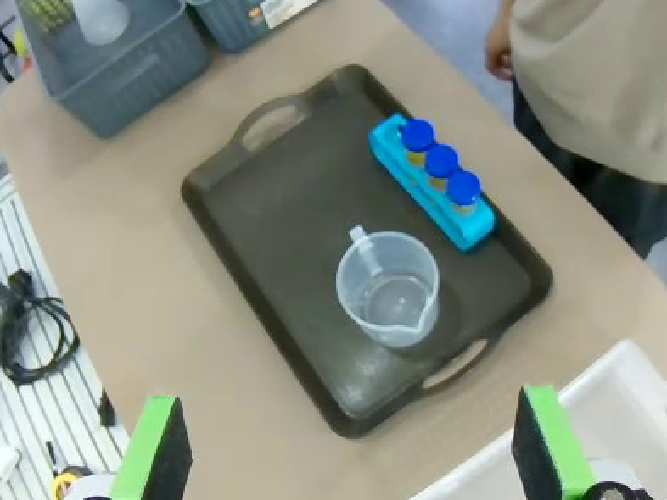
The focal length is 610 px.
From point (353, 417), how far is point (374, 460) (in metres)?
0.05

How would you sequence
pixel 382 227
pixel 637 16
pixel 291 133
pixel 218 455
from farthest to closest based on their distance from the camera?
1. pixel 291 133
2. pixel 382 227
3. pixel 218 455
4. pixel 637 16

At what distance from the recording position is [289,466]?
64.3cm

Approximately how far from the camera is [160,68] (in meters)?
0.80

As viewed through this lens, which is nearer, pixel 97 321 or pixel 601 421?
pixel 601 421

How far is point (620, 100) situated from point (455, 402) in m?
0.38

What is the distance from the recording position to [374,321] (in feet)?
2.21

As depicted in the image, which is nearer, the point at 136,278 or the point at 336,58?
the point at 136,278

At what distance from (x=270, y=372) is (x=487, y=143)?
374mm

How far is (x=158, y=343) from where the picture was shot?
0.72 m

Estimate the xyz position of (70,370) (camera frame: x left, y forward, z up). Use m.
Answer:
(0.407, 0.888, -0.188)

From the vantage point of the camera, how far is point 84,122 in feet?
2.60

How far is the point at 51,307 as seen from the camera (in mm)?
916

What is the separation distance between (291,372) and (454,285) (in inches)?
7.89

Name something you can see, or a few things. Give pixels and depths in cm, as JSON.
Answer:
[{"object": "tray", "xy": [257, 175], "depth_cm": 77.3}]

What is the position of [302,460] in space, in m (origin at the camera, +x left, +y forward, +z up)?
(0.033, 0.643, -0.228)

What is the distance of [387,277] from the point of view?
666 mm

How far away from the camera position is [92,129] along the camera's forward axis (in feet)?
2.66
